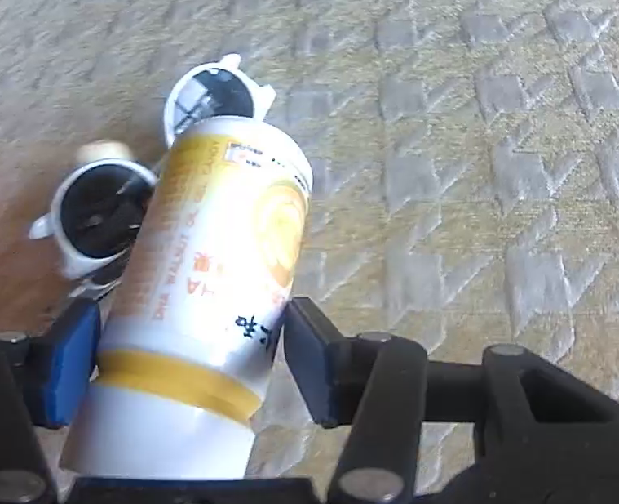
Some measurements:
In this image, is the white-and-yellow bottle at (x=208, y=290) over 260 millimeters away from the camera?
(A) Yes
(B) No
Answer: B
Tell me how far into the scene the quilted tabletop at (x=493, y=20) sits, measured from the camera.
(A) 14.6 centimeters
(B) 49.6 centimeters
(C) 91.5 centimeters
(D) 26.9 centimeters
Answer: D
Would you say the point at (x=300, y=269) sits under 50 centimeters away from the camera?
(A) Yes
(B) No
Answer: A
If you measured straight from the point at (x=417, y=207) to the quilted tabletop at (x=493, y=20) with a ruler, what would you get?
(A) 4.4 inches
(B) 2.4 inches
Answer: A
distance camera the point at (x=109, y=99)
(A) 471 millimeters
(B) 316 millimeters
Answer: B
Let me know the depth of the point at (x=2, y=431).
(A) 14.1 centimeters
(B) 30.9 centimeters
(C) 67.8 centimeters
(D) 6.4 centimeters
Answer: D
